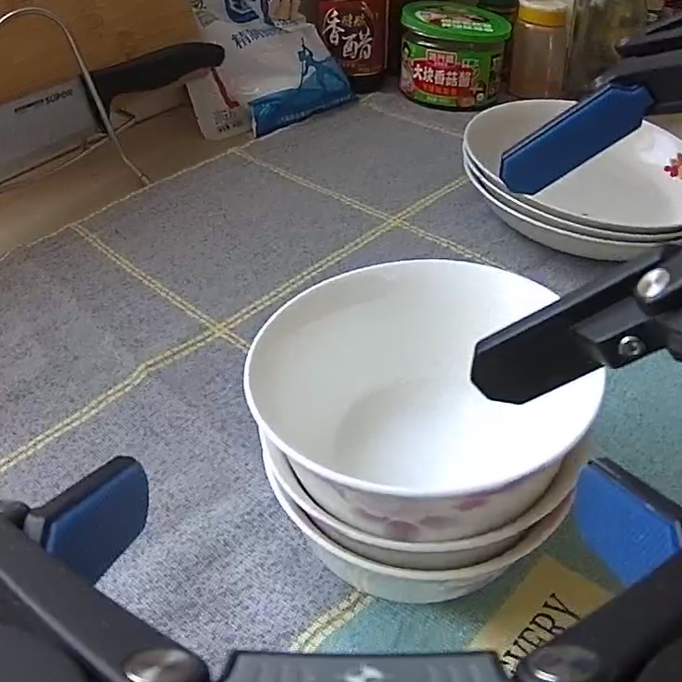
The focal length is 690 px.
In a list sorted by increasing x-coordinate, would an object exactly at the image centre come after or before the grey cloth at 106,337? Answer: after
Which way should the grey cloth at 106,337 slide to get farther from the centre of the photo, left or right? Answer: left
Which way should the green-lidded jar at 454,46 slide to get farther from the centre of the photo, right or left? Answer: right
